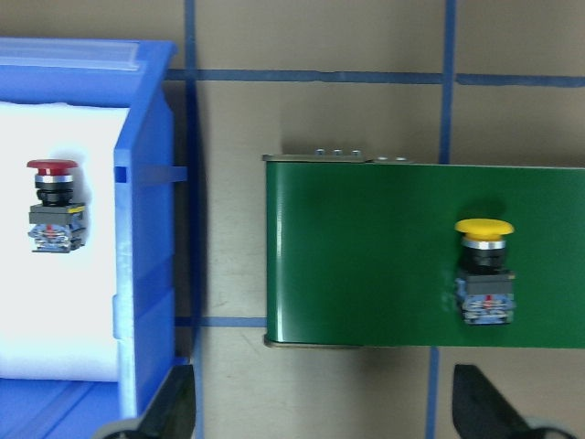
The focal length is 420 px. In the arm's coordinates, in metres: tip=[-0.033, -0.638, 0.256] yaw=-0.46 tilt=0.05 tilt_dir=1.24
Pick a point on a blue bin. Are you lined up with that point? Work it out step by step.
Blue bin: pixel (76, 72)
Spot straight below the gripper: (313, 275)
Error right in the image ≈ -0.185 m
Error up in the image ≈ 0.167 m
Image right, in the arm's axes = (cos(yaw), sin(yaw)) = (cos(-0.46), sin(-0.46)) = (0.896, -0.444)
Image up, in the arm's axes = (-sin(yaw), cos(yaw)) = (0.444, 0.896)
Move = error right × image right + error up × image up = -0.185 × (0.896, -0.444) + 0.167 × (0.444, 0.896) = (-0.092, 0.232) m
New position = tip + move = (-0.033, -0.638) + (-0.092, 0.232) = (-0.125, -0.406) m
Distance to move = √((-0.092)² + 0.232²) = 0.250 m
Lined up (within 0.02 m)? 0.250 ≥ 0.02, so no
